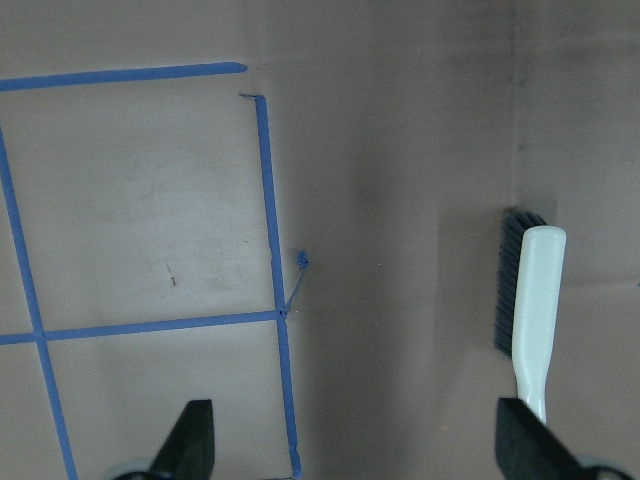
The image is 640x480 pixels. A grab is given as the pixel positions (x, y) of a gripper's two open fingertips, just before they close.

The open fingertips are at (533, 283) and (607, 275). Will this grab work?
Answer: No

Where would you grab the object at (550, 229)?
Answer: [[485, 311], [559, 304]]

